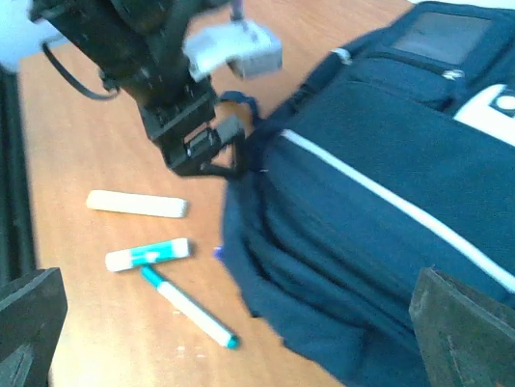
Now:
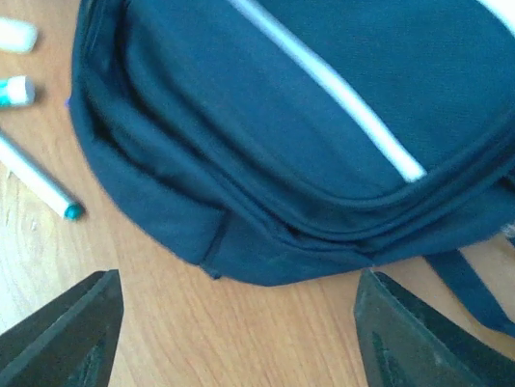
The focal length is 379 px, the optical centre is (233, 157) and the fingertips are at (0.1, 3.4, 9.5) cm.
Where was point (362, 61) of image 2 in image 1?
[446, 204]
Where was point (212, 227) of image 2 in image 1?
[358, 345]
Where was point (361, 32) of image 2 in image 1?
[439, 183]
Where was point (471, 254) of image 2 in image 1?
out of view
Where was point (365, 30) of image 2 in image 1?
[442, 182]
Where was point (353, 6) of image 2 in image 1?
[428, 165]
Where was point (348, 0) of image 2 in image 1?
[424, 162]
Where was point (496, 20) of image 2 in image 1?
out of view
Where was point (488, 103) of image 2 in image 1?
out of view
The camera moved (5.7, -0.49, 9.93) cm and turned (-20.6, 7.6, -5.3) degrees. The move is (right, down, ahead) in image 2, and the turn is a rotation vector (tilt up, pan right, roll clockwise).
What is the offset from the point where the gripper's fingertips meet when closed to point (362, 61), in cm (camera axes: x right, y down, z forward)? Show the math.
Match in image 1: (446, 204)
Lens distortion: small, but there's too little parallax to triangulate reliably
Depth ≈ 22.2 cm
Right of the camera = (x - centre x) * depth / focal length = (362 - 233) * 22.2 / 379 = 7.6 cm
Down from the camera = (y - centre y) * depth / focal length = (61 - 157) * 22.2 / 379 = -5.6 cm
Offset = (right, down, depth) - fingertips = (7.6, -5.6, 22.2) - (0.1, 3.4, 9.5) = (7.5, -9.0, 12.7) cm
Between the fingers? no
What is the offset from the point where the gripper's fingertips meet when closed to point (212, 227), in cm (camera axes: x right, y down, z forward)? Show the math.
Match in image 1: (358, 345)
Lens distortion: small
Without the rotation = (358, 345) rotated by (20.6, -7.6, 5.3) degrees = (285, 199)
Shift in x = 285 - 212 = 73 px
Pixels from centre = 285 - 233 = 52 px
Depth = (focal length * move right - pixels from centre * move ahead) / shift = (379 * 5.7 - 52 * 9.93) / 73 = (2160.3 - 516.36) / 73 = 1643.94 / 73 = 22.5 cm
Right of the camera = (x - centre x) * depth / focal length = (212 - 233) * 22.5 / 379 = -1.2 cm
Down from the camera = (y - centre y) * depth / focal length = (227 - 157) * 22.5 / 379 = 4.2 cm
Offset = (right, down, depth) - fingertips = (-1.2, 4.2, 22.5) - (0.1, 3.4, 9.5) = (-1.3, 0.8, 13.0) cm
Between the fingers? no
